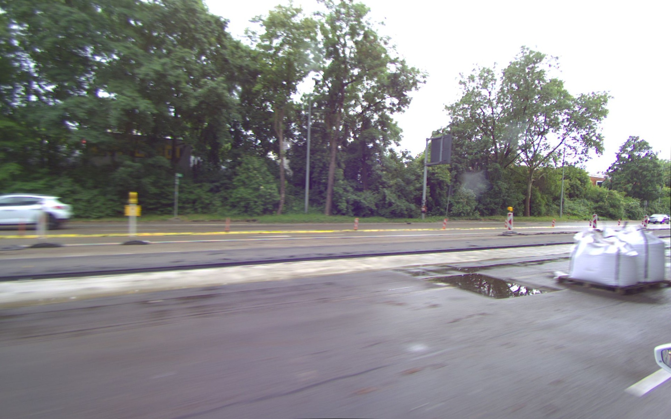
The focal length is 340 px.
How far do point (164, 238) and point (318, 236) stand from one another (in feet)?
18.5

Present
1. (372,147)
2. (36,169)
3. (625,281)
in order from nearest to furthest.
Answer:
1. (625,281)
2. (36,169)
3. (372,147)

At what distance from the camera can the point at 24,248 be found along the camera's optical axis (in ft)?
29.3

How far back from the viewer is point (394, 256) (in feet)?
33.4

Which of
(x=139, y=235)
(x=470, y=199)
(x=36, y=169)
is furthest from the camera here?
(x=470, y=199)

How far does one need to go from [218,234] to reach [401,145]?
3056 cm

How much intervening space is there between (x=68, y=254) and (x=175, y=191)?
1462 centimetres

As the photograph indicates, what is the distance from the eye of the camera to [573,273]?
7320 millimetres

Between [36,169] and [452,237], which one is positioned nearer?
[452,237]

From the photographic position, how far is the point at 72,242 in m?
10.2

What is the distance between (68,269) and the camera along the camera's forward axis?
22.4ft

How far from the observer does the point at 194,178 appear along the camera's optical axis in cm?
2696

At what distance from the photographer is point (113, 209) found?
2096 cm

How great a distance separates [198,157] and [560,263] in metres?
26.1

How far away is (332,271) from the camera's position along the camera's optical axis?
318 inches

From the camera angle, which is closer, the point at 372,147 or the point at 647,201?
the point at 372,147

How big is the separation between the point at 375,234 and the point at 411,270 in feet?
23.4

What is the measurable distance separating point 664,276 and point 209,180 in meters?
24.0

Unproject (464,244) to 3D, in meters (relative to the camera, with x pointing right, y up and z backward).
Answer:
(4.84, -1.21, -13.10)

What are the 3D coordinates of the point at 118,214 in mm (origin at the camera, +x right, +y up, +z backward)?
(-12884, -145, -20206)

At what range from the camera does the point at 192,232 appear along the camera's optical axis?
14334mm

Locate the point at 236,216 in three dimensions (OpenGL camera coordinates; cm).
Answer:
(-682, -29, -2316)

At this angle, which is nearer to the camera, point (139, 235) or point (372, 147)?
point (139, 235)
